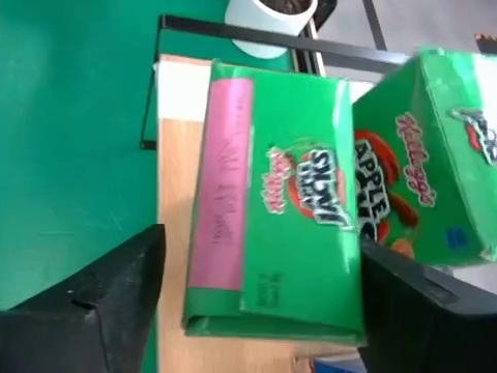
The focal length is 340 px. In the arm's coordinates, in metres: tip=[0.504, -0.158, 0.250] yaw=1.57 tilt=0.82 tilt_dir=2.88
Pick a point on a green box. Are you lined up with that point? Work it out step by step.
Green box: at (269, 254)
Where the gripper would land if it went straight down: (254, 242)
Gap right in the image ≈ -0.007 m (measured in the arm's xy plane; from this camera angle, the point appears right of the landing spot)
Gap up in the image ≈ -0.010 m
Image right, in the arm's axes = (cos(yaw), sin(yaw)) = (cos(1.57), sin(1.57)) = (0.001, 1.000)
Image up, in the arm's axes = (-sin(yaw), cos(yaw)) = (-1.000, 0.001)
Move = gap right × image right + gap up × image up = -0.007 × (0.001, 1.000) + (-0.010) × (-1.000, 0.001) = (0.010, -0.007) m
New position = tip + move = (0.504, -0.158) + (0.010, -0.007) = (0.514, -0.165) m
Distance to move = √(0.010² + (-0.007)²) = 0.012 m
Lined up (within 0.02 m)? 0.012 < 0.02, so yes
